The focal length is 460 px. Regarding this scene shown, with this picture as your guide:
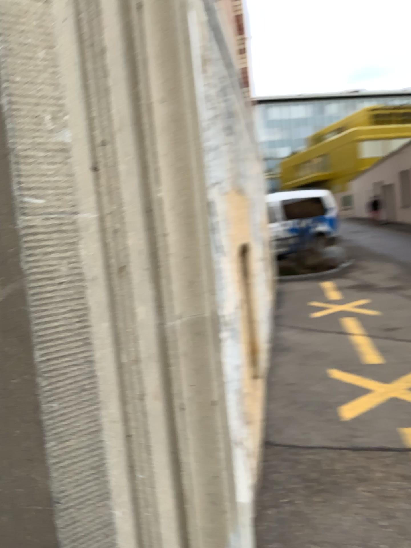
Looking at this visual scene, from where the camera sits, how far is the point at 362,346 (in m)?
4.55

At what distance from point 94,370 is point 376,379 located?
12.2ft

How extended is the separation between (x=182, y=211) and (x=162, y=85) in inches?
5.5

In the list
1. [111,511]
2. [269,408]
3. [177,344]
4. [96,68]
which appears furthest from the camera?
[269,408]

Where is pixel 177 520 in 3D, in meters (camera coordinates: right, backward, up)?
(-0.03, -0.49, -0.27)

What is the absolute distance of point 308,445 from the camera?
109 inches

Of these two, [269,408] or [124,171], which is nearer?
[124,171]

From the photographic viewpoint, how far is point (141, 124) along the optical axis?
0.48m

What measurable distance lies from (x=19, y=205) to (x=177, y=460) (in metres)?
0.33

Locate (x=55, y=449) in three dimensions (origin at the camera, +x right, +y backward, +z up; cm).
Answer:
(-12, -36, -14)

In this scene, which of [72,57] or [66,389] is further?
[72,57]

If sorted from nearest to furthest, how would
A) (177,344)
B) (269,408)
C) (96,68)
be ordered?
(96,68) < (177,344) < (269,408)

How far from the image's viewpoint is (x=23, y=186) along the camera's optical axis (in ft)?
1.13

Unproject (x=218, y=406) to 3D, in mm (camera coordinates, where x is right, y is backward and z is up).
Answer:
(16, -542, -164)

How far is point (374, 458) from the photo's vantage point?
8.46 feet

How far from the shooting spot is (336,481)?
7.84 ft

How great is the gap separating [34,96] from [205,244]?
24 cm

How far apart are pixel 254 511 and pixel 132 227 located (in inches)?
82.9

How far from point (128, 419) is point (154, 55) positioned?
1.24 ft

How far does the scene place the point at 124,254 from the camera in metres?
0.43

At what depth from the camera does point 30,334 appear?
1.15 ft

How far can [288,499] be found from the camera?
227 centimetres

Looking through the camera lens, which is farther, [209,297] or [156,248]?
[209,297]
